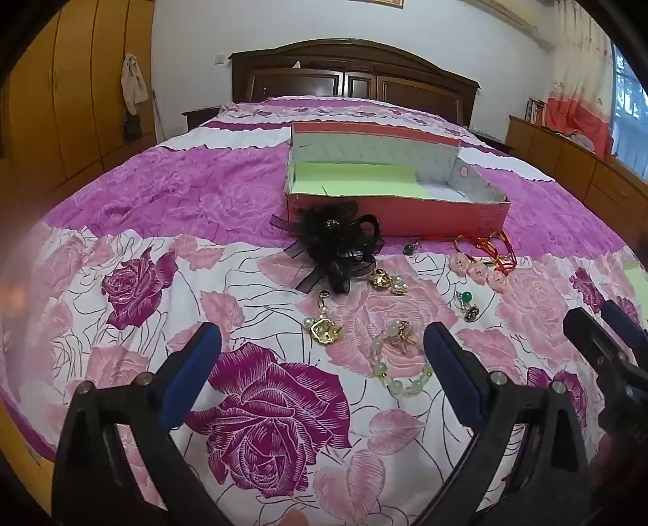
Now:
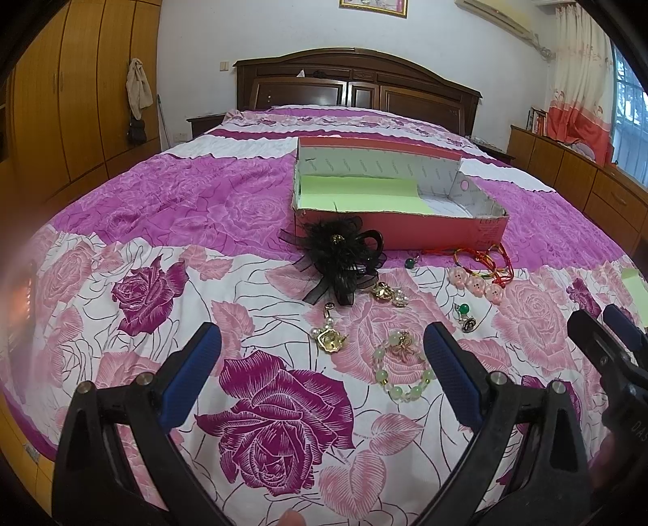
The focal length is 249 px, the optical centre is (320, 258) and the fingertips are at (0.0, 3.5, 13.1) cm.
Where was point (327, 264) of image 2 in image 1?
[321, 250]
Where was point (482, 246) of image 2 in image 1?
[484, 233]
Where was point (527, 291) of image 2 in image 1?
[530, 279]
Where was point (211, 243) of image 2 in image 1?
[202, 233]
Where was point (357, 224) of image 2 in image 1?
[352, 209]
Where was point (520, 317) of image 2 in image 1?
[524, 306]
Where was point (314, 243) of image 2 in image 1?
[307, 229]
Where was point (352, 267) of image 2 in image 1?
[347, 254]
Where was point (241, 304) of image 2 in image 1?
[231, 294]
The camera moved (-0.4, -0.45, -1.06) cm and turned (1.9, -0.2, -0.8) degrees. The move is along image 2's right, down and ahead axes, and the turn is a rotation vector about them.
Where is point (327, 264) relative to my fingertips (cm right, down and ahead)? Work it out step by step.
Match in image 1: (321, 250)
Lens distortion: small
With the camera's turn undone = (321, 250) rotated by (-1.9, 0.2, 0.8) degrees = (322, 258)
Parallax in y = 258 - 264 = -6 px, too small to triangulate
Depth ≈ 20.4 cm
Right of the camera = (x - centre x) × depth / focal length = (327 - 320) × 20.4 / 249 = 0.6 cm
Down from the camera = (y - centre y) × depth / focal length = (264 - 258) × 20.4 / 249 = 0.5 cm
Offset = (right, down, depth) - fingertips = (0.6, 0.5, 20.4) - (0.0, 3.5, 13.1) = (0.6, -3.0, 7.3) cm
Would closing now pinch that exact spot? no
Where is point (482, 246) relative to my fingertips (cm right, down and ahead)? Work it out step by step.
Match in image 1: (484, 233)
Lens distortion: too large to triangulate
Depth ≈ 26.7 cm
Right of the camera ≈ 20.6 cm
Down from the camera ≈ -1.5 cm
Offset = (right, down, depth) - fingertips = (20.6, -1.5, 26.7) - (0.0, 3.5, 13.1) = (20.6, -5.0, 13.6) cm
Would closing now pinch that exact spot? no
